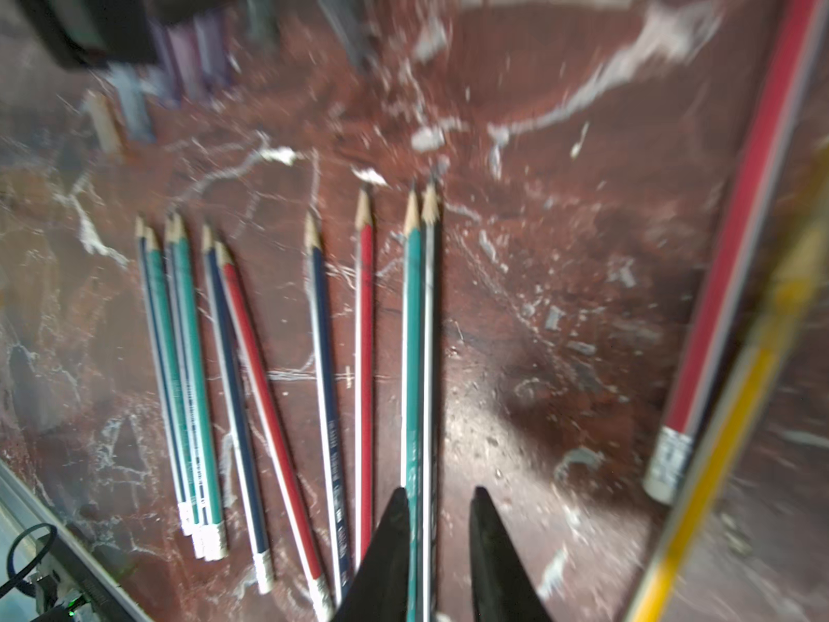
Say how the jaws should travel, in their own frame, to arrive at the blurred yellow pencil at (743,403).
3.0 inches right, then 1.1 inches up, then 0.2 inches forward
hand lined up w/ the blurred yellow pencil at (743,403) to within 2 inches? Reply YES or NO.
NO
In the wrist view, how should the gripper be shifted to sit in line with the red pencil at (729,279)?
2.9 inches right, then 2.1 inches up
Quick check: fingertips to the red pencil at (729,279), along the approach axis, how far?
Approximately 0.8 inches
